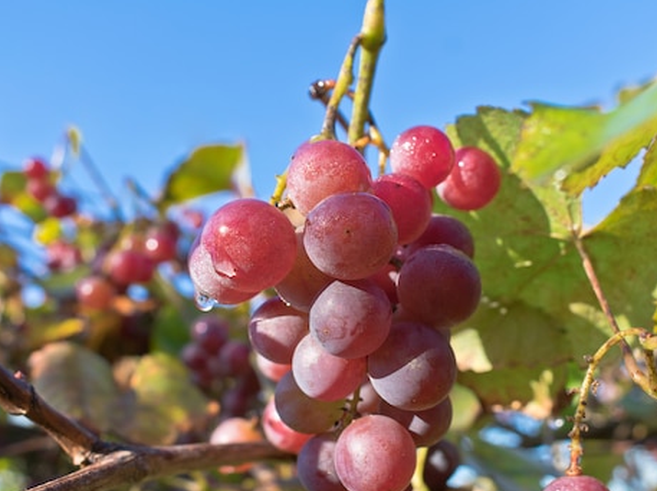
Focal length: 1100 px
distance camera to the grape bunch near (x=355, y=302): 10.0 inches.
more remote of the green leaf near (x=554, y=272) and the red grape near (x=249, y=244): The green leaf.
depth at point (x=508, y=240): 13.5 inches.
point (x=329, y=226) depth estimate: 9.8 inches.
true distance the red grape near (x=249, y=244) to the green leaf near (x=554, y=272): 5.1 inches.
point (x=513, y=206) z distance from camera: 13.3 inches.
